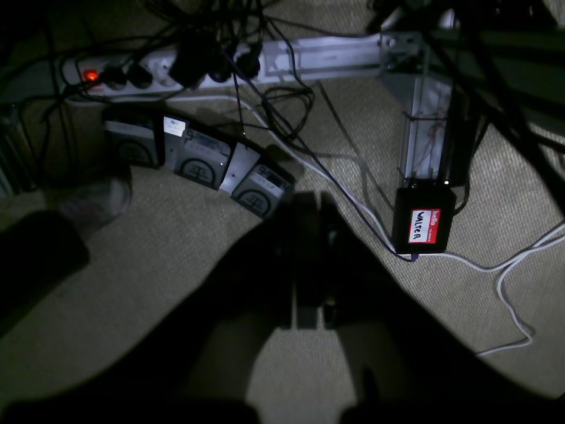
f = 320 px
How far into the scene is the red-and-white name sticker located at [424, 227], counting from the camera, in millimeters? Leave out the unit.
569
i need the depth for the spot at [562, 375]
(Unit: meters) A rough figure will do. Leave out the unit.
0.89
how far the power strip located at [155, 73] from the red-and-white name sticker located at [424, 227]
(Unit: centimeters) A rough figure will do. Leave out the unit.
52
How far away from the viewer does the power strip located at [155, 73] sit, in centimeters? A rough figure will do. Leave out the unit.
51
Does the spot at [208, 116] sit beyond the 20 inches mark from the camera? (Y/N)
Y
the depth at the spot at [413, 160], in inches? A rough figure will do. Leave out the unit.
21
